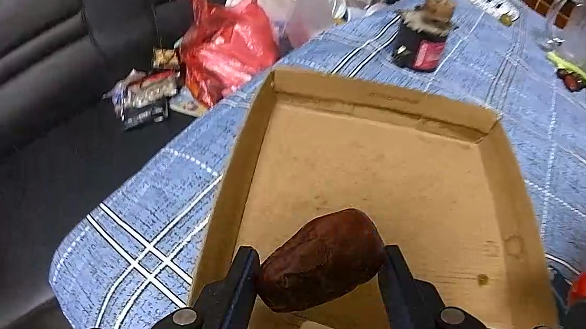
the dark brown fruit @ <335, 254> estimated length:
4.5cm
dist the dark brown fruit @ <335, 254> to the cardboard box @ <429, 166>:
17.6cm
